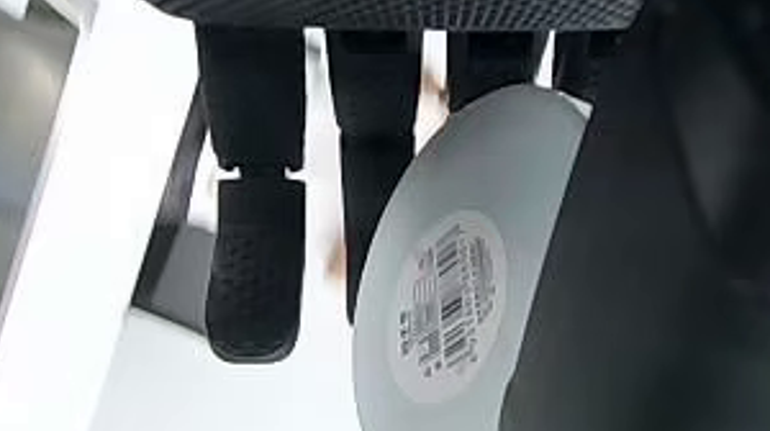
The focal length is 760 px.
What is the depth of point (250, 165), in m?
0.148
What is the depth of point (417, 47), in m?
0.135
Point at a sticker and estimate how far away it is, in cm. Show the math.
Location: (453, 283)
Endpoints: (420, 402), (474, 215)
Apparent size = √((474 - 420)² + (402 - 215)²) = 195 px
Real size ≈ 2.8 cm
Depth = focal length · real size / apparent size = 760 · 2.8 / 195 = 10.9 cm
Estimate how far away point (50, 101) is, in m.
0.475
